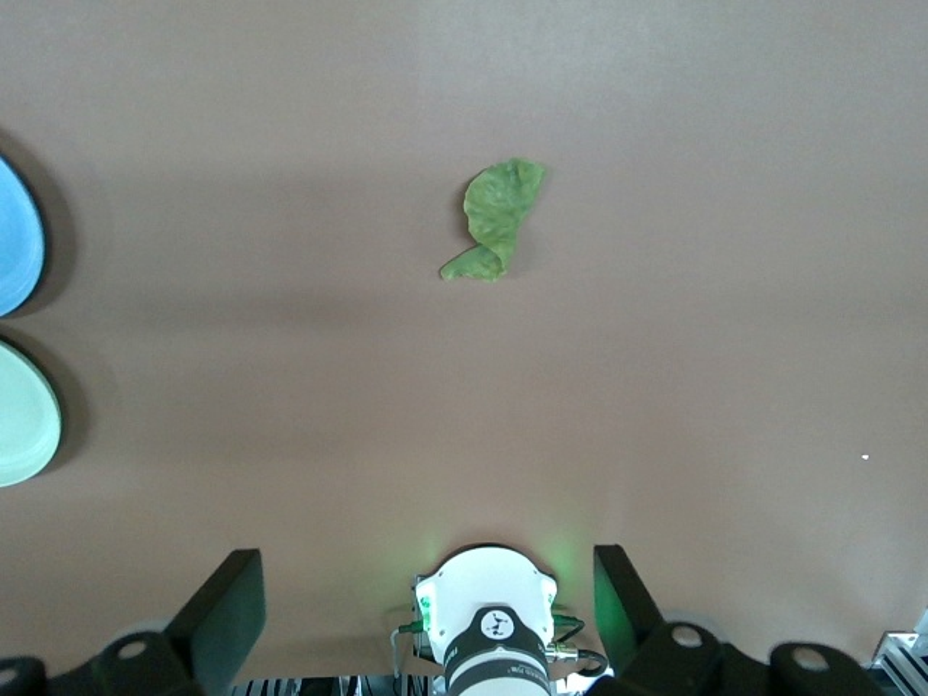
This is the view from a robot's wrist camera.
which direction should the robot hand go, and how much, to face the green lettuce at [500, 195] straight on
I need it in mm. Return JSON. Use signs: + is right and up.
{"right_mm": 47, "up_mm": 164}
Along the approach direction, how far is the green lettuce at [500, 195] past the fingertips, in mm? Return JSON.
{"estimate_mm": 396}
